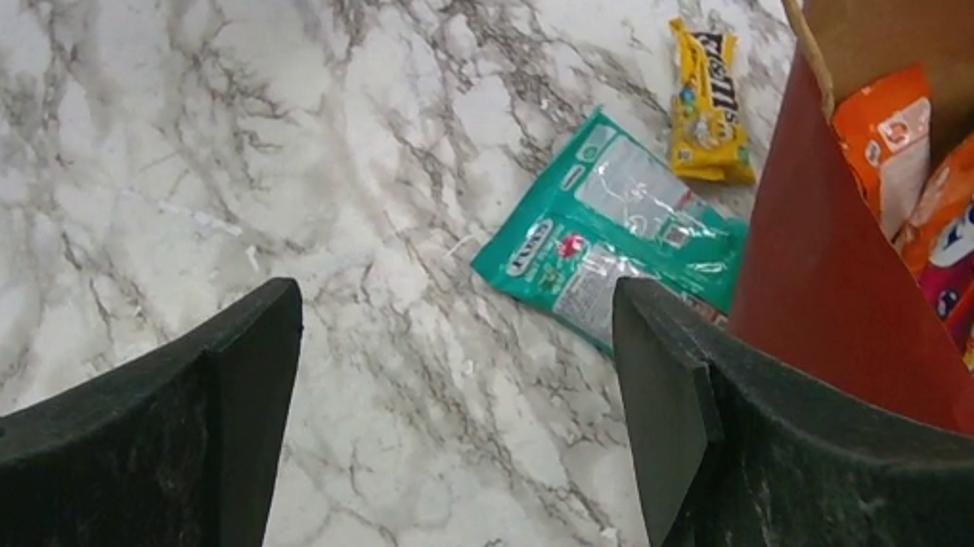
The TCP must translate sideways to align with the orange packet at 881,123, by 8.0 in to the right.
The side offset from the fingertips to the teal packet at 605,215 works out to 3.1 in to the right.
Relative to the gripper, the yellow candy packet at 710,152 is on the right.
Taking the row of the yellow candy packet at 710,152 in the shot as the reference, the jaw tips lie below it.
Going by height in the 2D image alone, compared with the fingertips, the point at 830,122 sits higher.
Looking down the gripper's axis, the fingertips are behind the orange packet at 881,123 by 7.2 in.
